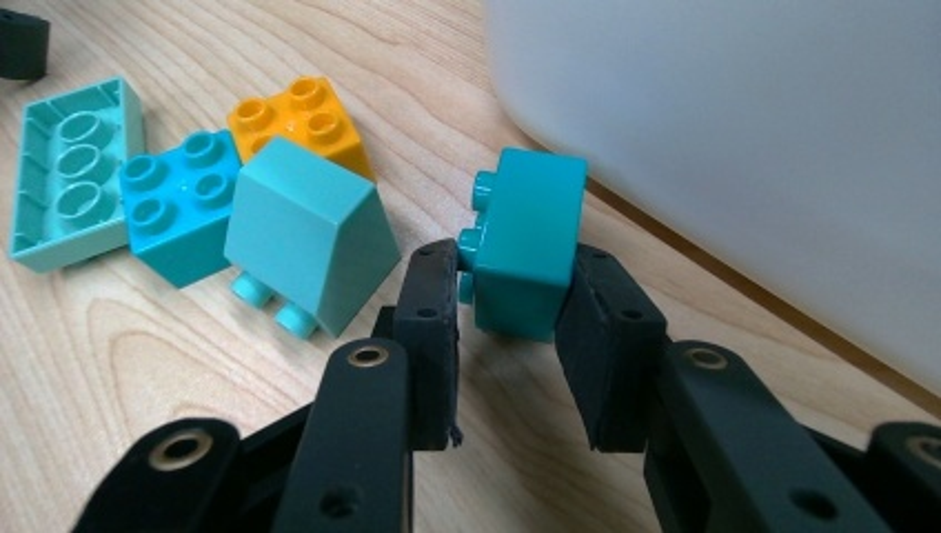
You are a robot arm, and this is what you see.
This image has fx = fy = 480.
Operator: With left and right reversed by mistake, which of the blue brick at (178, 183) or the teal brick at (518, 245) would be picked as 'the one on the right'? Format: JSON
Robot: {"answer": "the blue brick"}
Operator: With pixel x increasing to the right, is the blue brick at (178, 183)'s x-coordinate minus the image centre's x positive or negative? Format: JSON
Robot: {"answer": "negative"}
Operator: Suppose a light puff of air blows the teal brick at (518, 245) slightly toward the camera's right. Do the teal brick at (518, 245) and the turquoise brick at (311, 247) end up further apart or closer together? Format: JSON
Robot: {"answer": "further apart"}
